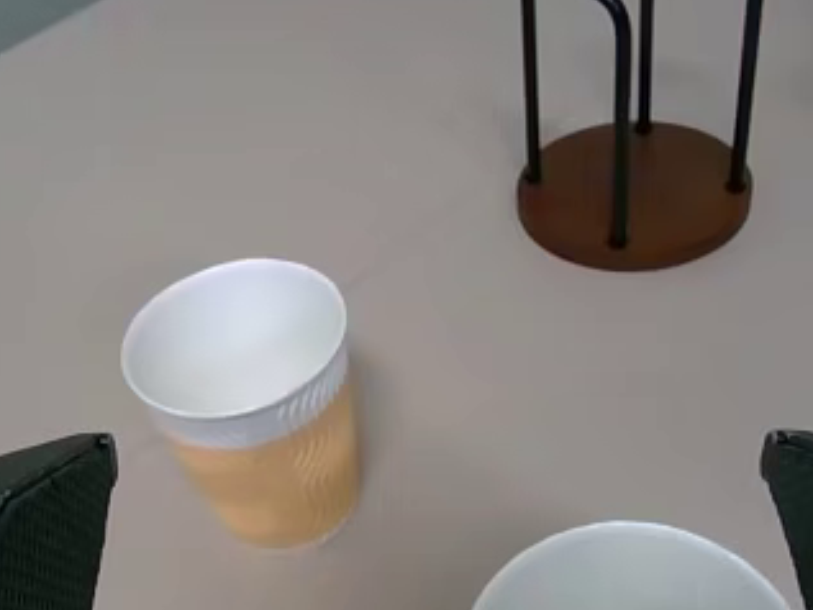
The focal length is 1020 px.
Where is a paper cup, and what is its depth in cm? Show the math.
Pixel: (234, 357)
Edges: (227, 264), (253, 542)
Size in the image = sqrt((253 - 227)**2 + (542 - 264)**2) = 279 px
True size ~ 9.7 cm
Depth = focal length * true size / size in the image = 1020 * 9.7 / 279 = 35.5 cm
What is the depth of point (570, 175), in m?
0.469
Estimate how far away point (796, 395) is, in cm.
36.4
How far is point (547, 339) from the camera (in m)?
0.409
